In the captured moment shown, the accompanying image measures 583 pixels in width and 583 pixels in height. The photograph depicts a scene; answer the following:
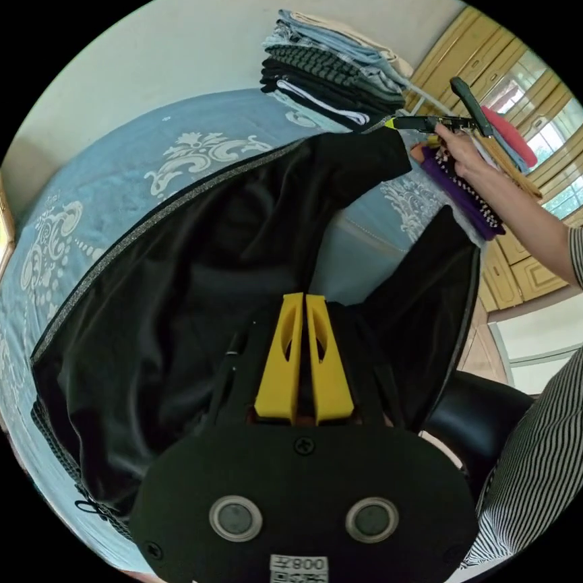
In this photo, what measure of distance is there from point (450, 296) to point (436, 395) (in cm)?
20.3

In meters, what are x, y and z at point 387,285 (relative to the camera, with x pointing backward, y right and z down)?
(-0.281, 0.154, -0.011)

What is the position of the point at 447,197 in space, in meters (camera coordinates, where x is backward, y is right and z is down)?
(-0.489, 0.551, -0.352)

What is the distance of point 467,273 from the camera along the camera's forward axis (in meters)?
0.349

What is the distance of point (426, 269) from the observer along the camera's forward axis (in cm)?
31.5

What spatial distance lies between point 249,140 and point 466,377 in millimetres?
704

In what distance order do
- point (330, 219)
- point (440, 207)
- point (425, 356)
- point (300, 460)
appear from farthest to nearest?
point (440, 207)
point (330, 219)
point (425, 356)
point (300, 460)

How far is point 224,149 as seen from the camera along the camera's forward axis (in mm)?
332

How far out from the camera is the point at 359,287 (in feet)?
0.922

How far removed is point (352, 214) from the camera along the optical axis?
33.5 cm

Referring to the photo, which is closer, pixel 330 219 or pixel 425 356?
pixel 425 356

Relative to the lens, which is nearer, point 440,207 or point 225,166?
point 225,166

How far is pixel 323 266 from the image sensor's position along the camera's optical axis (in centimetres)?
27.9

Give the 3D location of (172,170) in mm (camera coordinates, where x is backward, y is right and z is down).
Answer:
(-290, -236, -239)

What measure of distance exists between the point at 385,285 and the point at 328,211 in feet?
0.531

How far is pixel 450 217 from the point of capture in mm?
419

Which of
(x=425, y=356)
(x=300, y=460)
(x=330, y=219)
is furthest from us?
(x=330, y=219)

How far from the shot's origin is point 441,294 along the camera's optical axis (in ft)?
0.977

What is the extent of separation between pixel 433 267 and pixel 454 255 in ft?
0.419

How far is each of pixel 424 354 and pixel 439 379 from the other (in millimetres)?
61

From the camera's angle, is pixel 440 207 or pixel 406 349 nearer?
pixel 406 349

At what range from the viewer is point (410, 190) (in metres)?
0.426

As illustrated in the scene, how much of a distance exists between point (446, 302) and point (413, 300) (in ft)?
0.322
